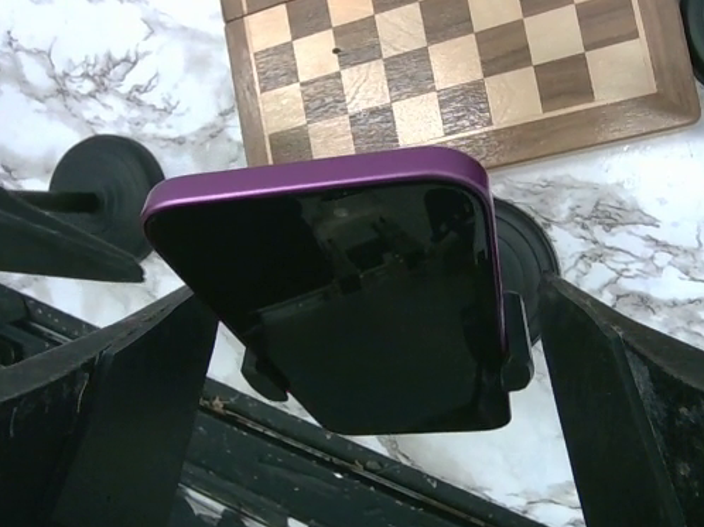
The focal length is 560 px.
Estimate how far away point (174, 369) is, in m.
0.12
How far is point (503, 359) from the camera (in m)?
0.16
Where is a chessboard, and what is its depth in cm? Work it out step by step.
Position in the image: (488, 14)
Edge pixels: (225, 20), (680, 20)
Size in pixels = 680 - 225 = 455 px
Real size ≈ 29.9 cm
Depth = focal length × real size / size in pixels = 560 × 29.9 / 455 = 36.8 cm
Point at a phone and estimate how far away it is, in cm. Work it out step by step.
Position in the image: (349, 269)
Edge pixels: (214, 310), (500, 284)
Size in pixels = √((500 - 214)² + (310 - 284)²) = 287 px
Real size ≈ 7.0 cm
Depth = focal length × real size / size in pixels = 560 × 7.0 / 287 = 13.7 cm
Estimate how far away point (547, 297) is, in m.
0.14
